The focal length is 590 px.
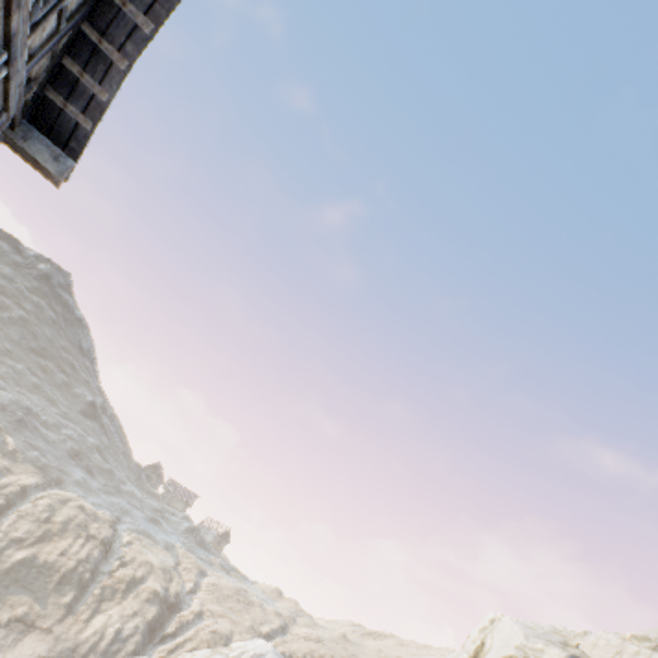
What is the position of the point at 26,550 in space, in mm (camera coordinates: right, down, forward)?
(-24034, 17612, 42224)

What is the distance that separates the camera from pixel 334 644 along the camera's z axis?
6088 centimetres

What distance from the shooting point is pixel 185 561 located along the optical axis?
205 ft

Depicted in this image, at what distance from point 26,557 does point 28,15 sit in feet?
153

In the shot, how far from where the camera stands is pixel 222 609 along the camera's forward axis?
53608 mm

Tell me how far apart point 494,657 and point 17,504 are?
4162 cm

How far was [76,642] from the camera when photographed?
37127 millimetres

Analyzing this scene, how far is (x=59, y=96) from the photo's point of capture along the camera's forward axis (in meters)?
5.98

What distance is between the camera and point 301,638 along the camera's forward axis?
57.4 metres

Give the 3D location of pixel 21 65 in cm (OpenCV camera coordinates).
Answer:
(-260, -215, 503)

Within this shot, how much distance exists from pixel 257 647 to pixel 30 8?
1625 inches

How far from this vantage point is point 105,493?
6981cm

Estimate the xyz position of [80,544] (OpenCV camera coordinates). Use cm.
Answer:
(-2201, 1912, 4752)

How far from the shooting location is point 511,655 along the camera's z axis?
95.5 ft

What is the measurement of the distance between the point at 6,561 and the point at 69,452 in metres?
33.6

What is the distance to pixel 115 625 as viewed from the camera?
40430mm
